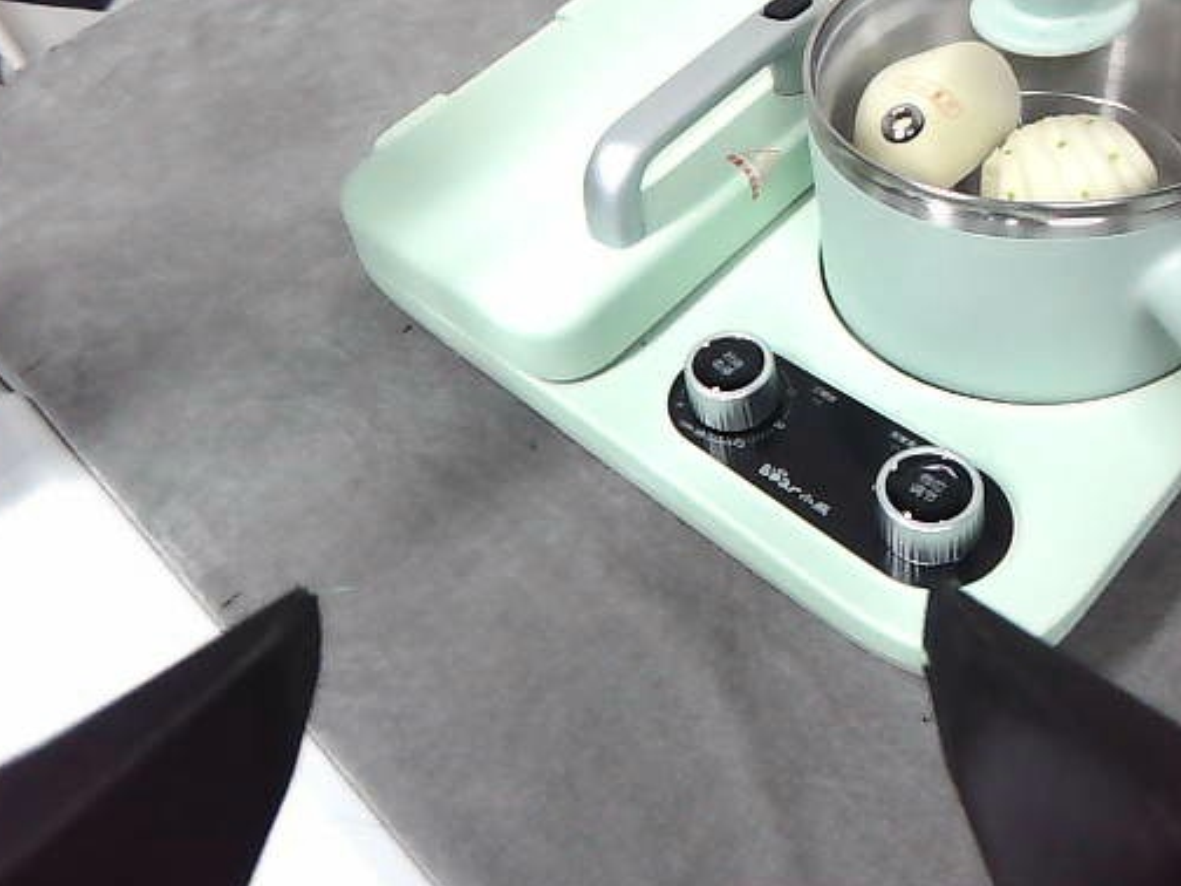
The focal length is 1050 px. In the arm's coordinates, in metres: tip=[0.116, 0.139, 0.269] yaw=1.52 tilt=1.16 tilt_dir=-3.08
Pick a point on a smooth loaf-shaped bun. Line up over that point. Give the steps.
Smooth loaf-shaped bun: pixel (938, 111)
Spot straight below the gripper: below the picture
Gap right in the picture ≈ 0.081 m
Gap up in the picture ≈ 0.248 m
Picture right, in the arm's axes = (cos(yaw), sin(yaw)) = (cos(1.52), sin(1.52)) = (0.051, 0.999)
Picture up, in the arm's axes = (-sin(yaw), cos(yaw)) = (-0.999, 0.051)
Move = gap right × picture right + gap up × picture up = 0.081 × (0.051, 0.999) + 0.248 × (-0.999, 0.051) = (-0.244, 0.094) m
New position = tip + move = (0.116, 0.139) + (-0.244, 0.094) = (-0.128, 0.233) m
Length of the move = √((-0.244)² + 0.094²) = 0.261 m
Lined up to begin with (within 0.02 m)? 0.261 ≥ 0.02, so no
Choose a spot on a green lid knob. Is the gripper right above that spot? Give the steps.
Green lid knob: pixel (1057, 1)
Spot straight below the gripper: below the picture
Gap right in the picture ≈ 0.114 m
Gap up in the picture ≈ 0.234 m
Picture right, in the arm's axes = (cos(yaw), sin(yaw)) = (cos(1.52), sin(1.52)) = (0.051, 0.999)
Picture up, in the arm's axes = (-sin(yaw), cos(yaw)) = (-0.999, 0.051)
Move = gap right × picture right + gap up × picture up = 0.114 × (0.051, 0.999) + 0.234 × (-0.999, 0.051) = (-0.228, 0.126) m
New position = tip + move = (0.116, 0.139) + (-0.228, 0.126) = (-0.112, 0.265) m
Length of the move = √((-0.228)² + 0.126²) = 0.260 m
Lined up (within 0.02 m)? 0.260 ≥ 0.02, so no
